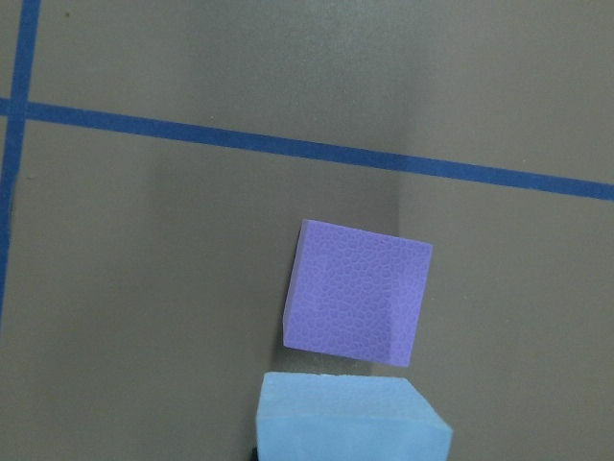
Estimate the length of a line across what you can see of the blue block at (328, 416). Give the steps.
Real size ≈ 5.8 cm
Endpoints: (256, 416), (438, 416)
Size in the image = 438 - 256 = 182 px
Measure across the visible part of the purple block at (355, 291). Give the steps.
Real size ≈ 5.9 cm
Endpoints: (343, 356), (368, 231)
Size in the image = √((368 - 343)² + (356 - 231)²) = 127 px
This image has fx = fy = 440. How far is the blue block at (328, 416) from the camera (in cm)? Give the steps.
Depth = focal length · real size / size in the image = 440 · 5.8 / 182 = 14.0 cm
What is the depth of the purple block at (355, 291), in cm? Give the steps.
Depth = focal length · real size / size in the image = 440 · 5.9 / 127 = 20.4 cm
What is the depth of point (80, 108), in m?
0.253
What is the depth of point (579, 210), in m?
0.275
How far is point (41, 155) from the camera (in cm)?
25.3
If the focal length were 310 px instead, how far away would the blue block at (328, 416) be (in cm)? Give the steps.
Depth = focal length · real size / size in the image = 310 · 5.8 / 182 = 9.9 cm
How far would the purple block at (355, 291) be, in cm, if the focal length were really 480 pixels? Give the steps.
Depth = focal length · real size / size in the image = 480 · 5.9 / 127 = 22.3 cm
